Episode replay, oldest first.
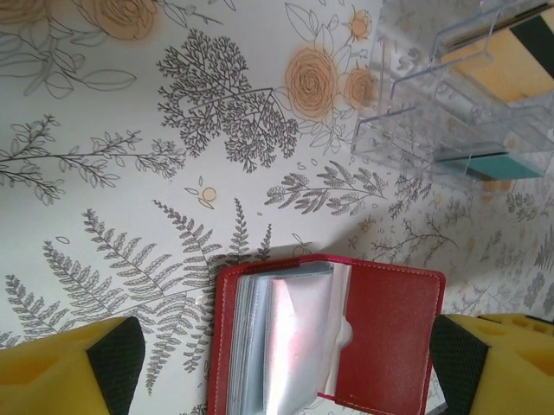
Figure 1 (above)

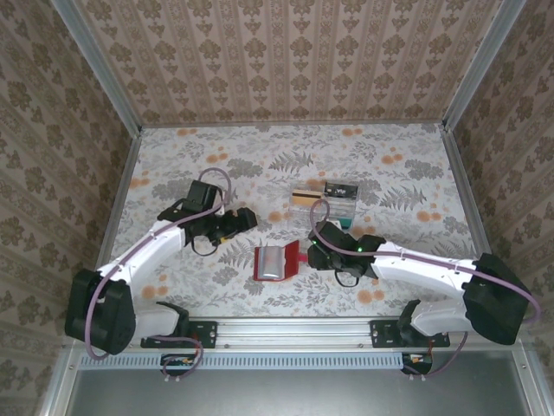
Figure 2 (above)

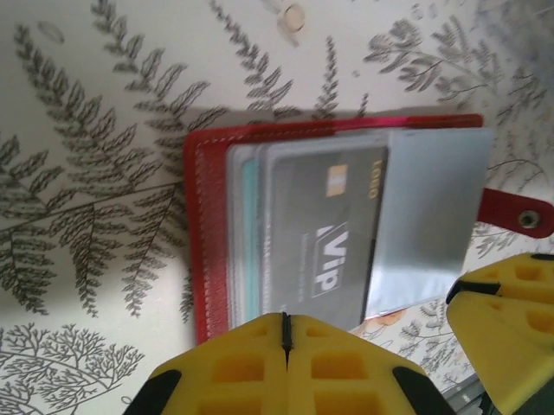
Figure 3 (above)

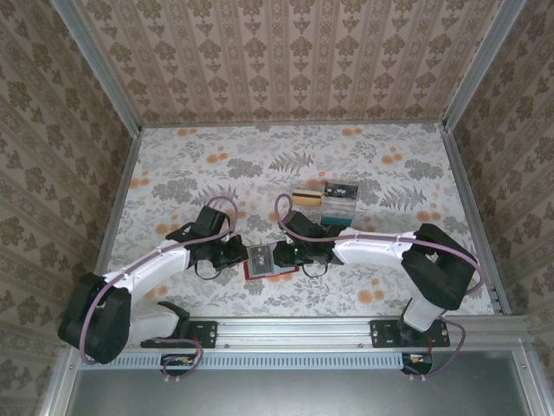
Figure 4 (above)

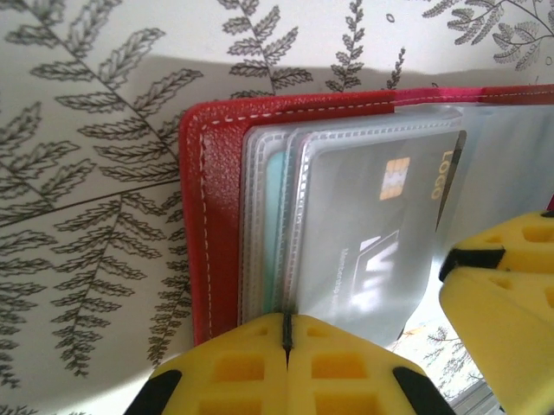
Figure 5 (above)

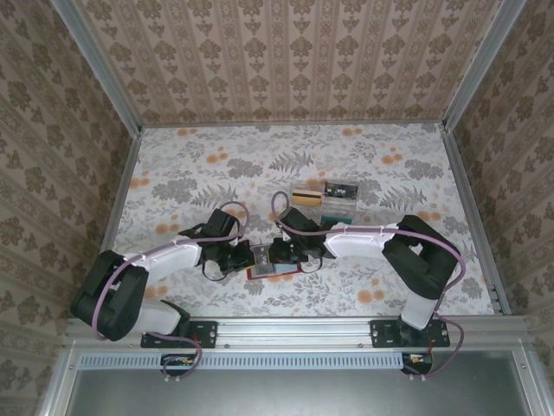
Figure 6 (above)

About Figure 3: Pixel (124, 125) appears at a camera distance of 9.0 cm.
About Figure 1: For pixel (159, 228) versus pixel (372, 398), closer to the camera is pixel (159, 228).
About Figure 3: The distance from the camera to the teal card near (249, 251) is 11.3 cm.
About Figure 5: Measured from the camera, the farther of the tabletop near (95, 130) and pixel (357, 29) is pixel (357, 29).
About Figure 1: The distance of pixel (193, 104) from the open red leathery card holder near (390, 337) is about 18.5 cm.
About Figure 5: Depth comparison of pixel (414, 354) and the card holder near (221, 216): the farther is pixel (414, 354).
